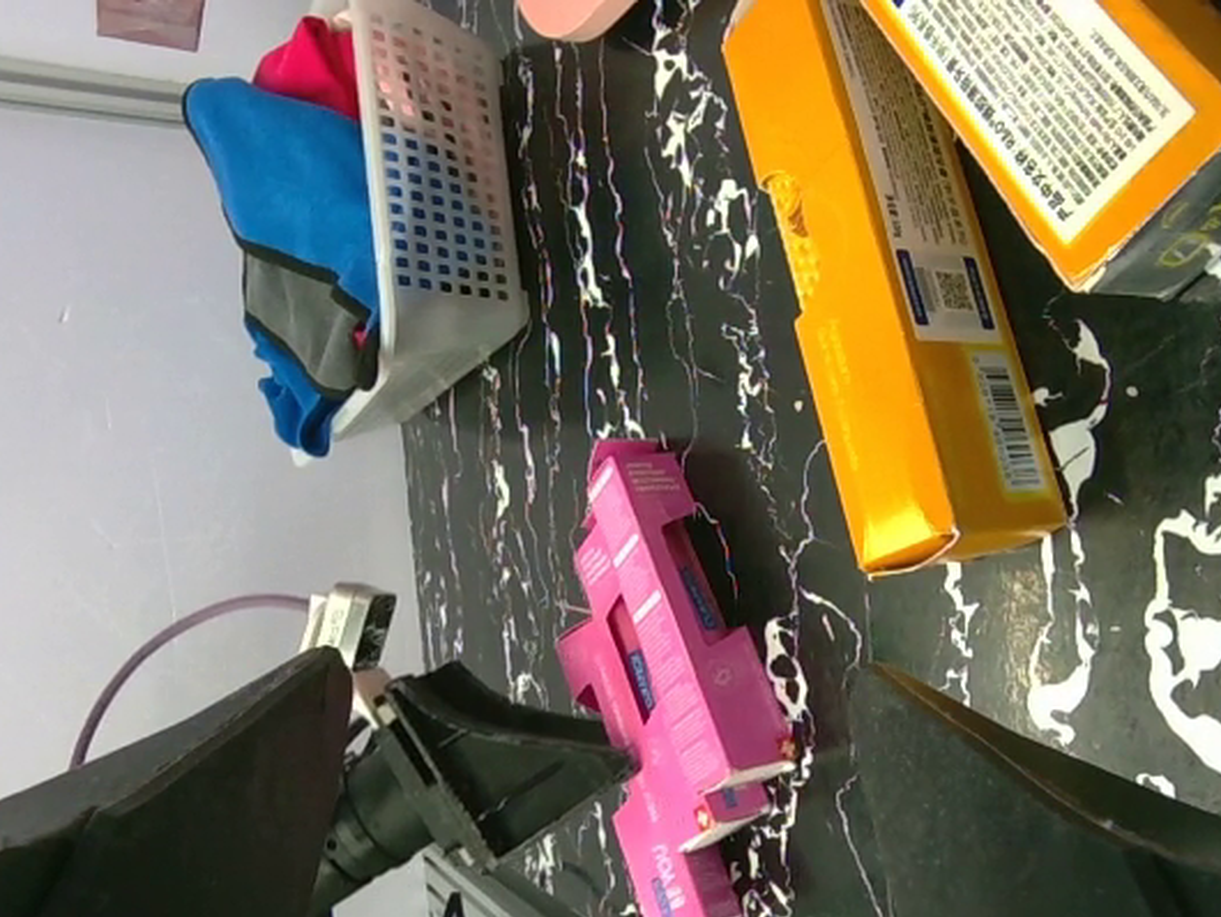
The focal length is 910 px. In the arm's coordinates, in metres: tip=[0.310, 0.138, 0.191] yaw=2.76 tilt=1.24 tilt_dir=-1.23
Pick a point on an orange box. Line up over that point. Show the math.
Orange box: pixel (927, 415)
Spot straight below the gripper: (1205, 605)
Gap right in the picture ~ -0.048 m
Gap up in the picture ~ 0.051 m
Picture right, in the arm's axes = (cos(yaw), sin(yaw)) = (cos(2.76), sin(2.76)) = (-0.928, 0.372)
Picture up, in the arm's axes = (-sin(yaw), cos(yaw)) = (-0.372, -0.928)
Move = gap right * picture right + gap up * picture up = -0.048 * (-0.928, 0.372) + 0.051 * (-0.372, -0.928) = (0.026, -0.065) m
Target = tip + move = (0.310, 0.138) + (0.026, -0.065) = (0.336, 0.073) m
Length of the move = sqrt(0.026**2 + (-0.065)**2) = 0.070 m
Lined up before the move (within 0.02 m)? 0.070 >= 0.02, so no
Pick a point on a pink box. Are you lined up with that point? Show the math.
Pink box: pixel (680, 888)
Spot straight below the gripper: (1205, 605)
Gap right in the picture ~ -0.209 m
Gap up in the picture ~ -0.152 m
Picture right, in the arm's axes = (cos(yaw), sin(yaw)) = (cos(2.76), sin(2.76)) = (-0.928, 0.372)
Picture up, in the arm's axes = (-sin(yaw), cos(yaw)) = (-0.372, -0.928)
Move = gap right * picture right + gap up * picture up = -0.209 * (-0.928, 0.372) + (-0.152) * (-0.372, -0.928) = (0.250, 0.063) m
Target = tip + move = (0.310, 0.138) + (0.250, 0.063) = (0.560, 0.201) m
Length of the move = sqrt(0.250**2 + 0.063**2) = 0.258 m
Lined up (within 0.02 m)? 0.258 >= 0.02, so no
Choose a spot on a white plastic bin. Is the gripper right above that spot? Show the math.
White plastic bin: pixel (450, 289)
Spot straight below the gripper: (1205, 605)
Gap right in the picture ~ -0.391 m
Gap up in the picture ~ 0.150 m
Picture right, in the arm's axes = (cos(yaw), sin(yaw)) = (cos(2.76), sin(2.76)) = (-0.928, 0.372)
Picture up, in the arm's axes = (-sin(yaw), cos(yaw)) = (-0.372, -0.928)
Move = gap right * picture right + gap up * picture up = -0.391 * (-0.928, 0.372) + 0.150 * (-0.372, -0.928) = (0.307, -0.285) m
Target = tip + move = (0.310, 0.138) + (0.307, -0.285) = (0.617, -0.147) m
Length of the move = sqrt(0.307**2 + (-0.285)**2) = 0.419 m
Lined up (within 0.02 m)? 0.419 >= 0.02, so no
